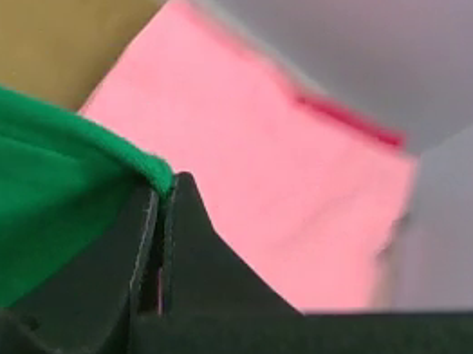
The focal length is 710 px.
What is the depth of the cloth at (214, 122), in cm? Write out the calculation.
True span ~ 25.5 cm
Edges: (125, 54), (379, 248)
Span in pixels = sqrt((379 - 125)**2 + (248 - 54)**2) = 320 px
Depth = focal length * true span / span in pixels = 710 * 25.5 / 320 = 56.6 cm
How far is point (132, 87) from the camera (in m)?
0.56
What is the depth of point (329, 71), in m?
0.73
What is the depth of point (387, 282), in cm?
67.2
